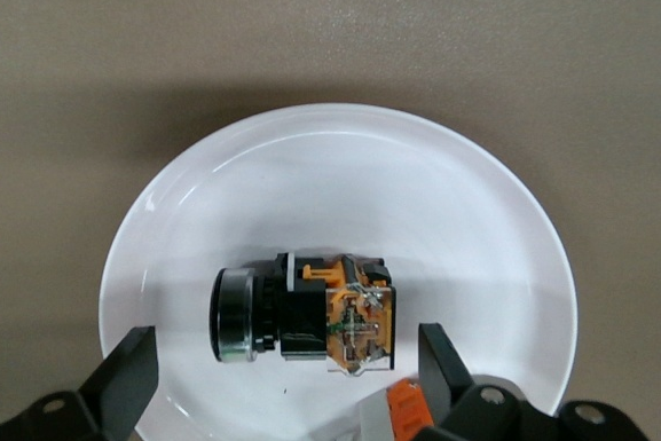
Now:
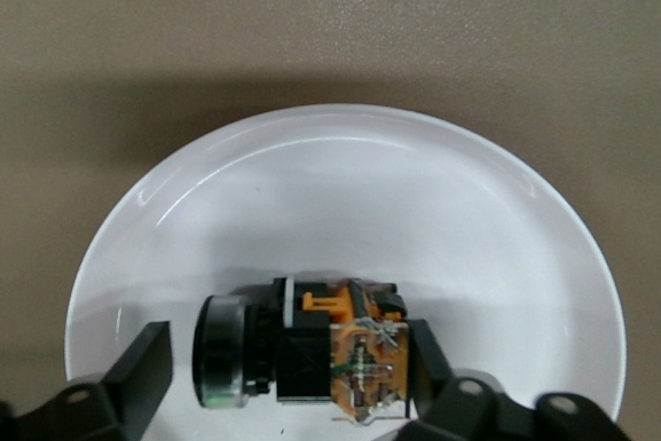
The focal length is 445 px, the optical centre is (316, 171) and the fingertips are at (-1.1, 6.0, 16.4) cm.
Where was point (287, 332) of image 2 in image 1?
[290, 296]
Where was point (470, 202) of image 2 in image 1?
[446, 188]
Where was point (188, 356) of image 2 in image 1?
[206, 320]
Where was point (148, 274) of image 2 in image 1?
[169, 252]
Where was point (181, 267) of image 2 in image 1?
[197, 245]
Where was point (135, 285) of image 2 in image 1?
[158, 262]
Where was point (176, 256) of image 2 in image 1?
[193, 235]
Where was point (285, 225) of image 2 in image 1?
[287, 208]
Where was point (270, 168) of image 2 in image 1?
[274, 159]
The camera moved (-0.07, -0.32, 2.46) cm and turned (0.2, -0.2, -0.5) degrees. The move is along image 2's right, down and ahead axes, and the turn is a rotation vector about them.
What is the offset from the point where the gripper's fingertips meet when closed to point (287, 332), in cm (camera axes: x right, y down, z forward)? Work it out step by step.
In image 1: (290, 296)
Lens distortion: small
Corrected for the turn = (290, 296) rotated by (-0.2, 0.2, 0.5) degrees = (290, 297)
Disparity in y = 297 - 332 = -35 px
Pixels from centre = 297 - 171 = 126 px
Depth = (focal length * move down - pixels from centre * move ahead) / disparity = (445 * (-0.32) - 126 * 2.46) / (-35) = (-142.4 - 309.96) / (-35) = -452.36 / (-35) = 12.9 cm
Right of the camera = (x - centre x) * depth / focal length = (287 - 316) * 12.9 / 445 = -0.8 cm
Down from the camera = (y - centre y) * depth / focal length = (332 - 171) * 12.9 / 445 = 4.7 cm
From the fingertips = (right, down, depth) - fingertips = (-0.8, 4.7, 12.9) - (-1.1, 6.0, 16.4) = (0.3, -1.3, -3.5) cm
If I closed now, would that point be between the fingertips? maybe
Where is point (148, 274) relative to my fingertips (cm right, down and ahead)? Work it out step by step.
In image 1: (169, 252)
Lens distortion: small
Corrected for the turn = (169, 252) rotated by (-0.2, 0.2, 0.5) degrees = (170, 252)
Disparity in x = 170 - 148 = 22 px
Pixels from centre = 170 - 316 = -146 px
Depth = (focal length * move right - pixels from centre * move ahead) / disparity = (445 * (-0.07) - (-146) * 2.46) / 22 = (-31.15 - (-359.16)) / 22 = 328.01 / 22 = 14.9 cm
Right of the camera = (x - centre x) * depth / focal length = (148 - 316) * 14.9 / 445 = -5.6 cm
Down from the camera = (y - centre y) * depth / focal length = (274 - 171) * 14.9 / 445 = 3.4 cm
From the fingertips = (right, down, depth) - fingertips = (-5.6, 3.4, 14.9) - (-1.1, 6.0, 16.4) = (-4.5, -2.6, -1.5) cm
If I closed now, would that point be between the fingertips? no
